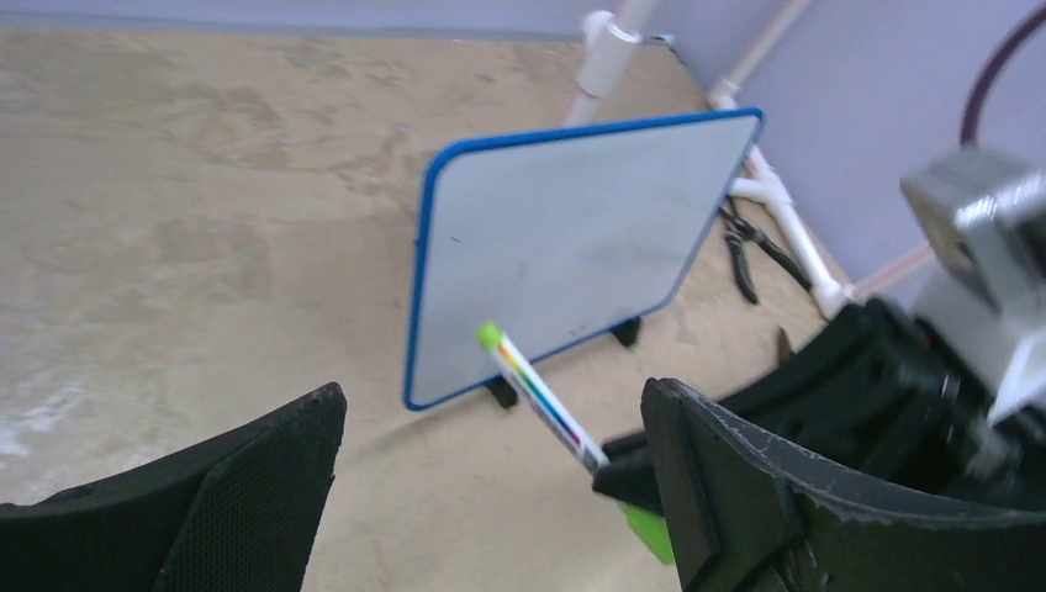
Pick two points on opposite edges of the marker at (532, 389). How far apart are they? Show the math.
True size ≈ 7.4 cm
Opposite edges: (481, 327), (597, 468)
Size in the image = √((597 - 481)² + (468 - 327)²) = 183 px
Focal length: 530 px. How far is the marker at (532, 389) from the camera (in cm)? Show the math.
Distance from the camera = focal length · true size / size in the image = 530 · 7.4 / 183 = 21.4 cm
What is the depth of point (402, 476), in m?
0.374
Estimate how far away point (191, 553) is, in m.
0.075
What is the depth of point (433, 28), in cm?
66.5
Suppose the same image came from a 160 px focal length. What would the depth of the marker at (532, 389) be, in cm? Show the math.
Distance from the camera = focal length · true size / size in the image = 160 · 7.4 / 183 = 6.5 cm
